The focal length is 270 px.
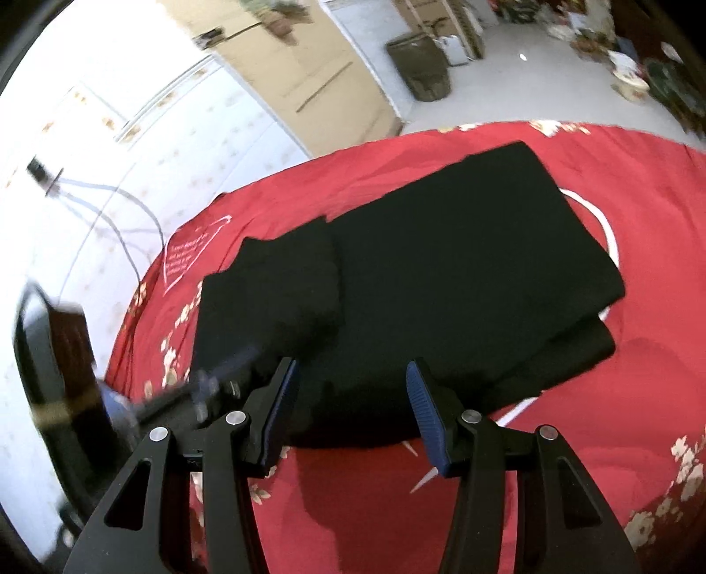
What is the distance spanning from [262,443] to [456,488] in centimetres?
11.6

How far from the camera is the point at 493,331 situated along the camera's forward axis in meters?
0.128

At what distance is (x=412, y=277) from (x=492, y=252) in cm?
5.4

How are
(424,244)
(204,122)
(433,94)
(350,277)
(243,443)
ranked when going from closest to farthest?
1. (243,443)
2. (424,244)
3. (350,277)
4. (204,122)
5. (433,94)

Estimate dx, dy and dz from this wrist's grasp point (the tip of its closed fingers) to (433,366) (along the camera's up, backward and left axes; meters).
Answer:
(-0.002, -0.011, -0.044)

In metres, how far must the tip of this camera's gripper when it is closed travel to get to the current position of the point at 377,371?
0.035

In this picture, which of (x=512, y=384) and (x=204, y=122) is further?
(x=204, y=122)

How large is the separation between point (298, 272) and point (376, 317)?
96 millimetres

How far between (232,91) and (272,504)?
0.980 meters

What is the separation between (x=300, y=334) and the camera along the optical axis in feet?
0.674

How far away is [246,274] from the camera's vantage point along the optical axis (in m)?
0.285

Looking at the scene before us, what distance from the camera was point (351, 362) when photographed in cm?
17.2

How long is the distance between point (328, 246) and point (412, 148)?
0.582 ft

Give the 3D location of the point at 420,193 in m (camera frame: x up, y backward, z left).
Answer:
(0.081, -0.198, -0.055)

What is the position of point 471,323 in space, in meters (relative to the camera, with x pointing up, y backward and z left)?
(-0.015, -0.137, -0.066)

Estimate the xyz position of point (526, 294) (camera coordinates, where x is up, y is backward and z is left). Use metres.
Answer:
(0.001, -0.123, -0.093)

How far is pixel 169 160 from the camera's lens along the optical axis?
1.743ft

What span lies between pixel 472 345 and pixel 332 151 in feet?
3.550

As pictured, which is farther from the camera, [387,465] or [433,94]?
[433,94]

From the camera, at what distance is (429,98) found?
139.2 cm

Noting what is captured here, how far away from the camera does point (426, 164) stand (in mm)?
259

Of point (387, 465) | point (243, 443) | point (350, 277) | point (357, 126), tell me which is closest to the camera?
point (243, 443)

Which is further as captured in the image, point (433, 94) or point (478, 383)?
point (433, 94)

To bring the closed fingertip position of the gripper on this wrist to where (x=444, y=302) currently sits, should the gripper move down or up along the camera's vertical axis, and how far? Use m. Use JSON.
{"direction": "up", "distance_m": 0.033}

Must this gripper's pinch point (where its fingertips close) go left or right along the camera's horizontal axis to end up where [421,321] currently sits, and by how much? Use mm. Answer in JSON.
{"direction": "right", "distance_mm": 41}

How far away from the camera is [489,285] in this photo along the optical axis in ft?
0.455

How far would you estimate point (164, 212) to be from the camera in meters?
0.554
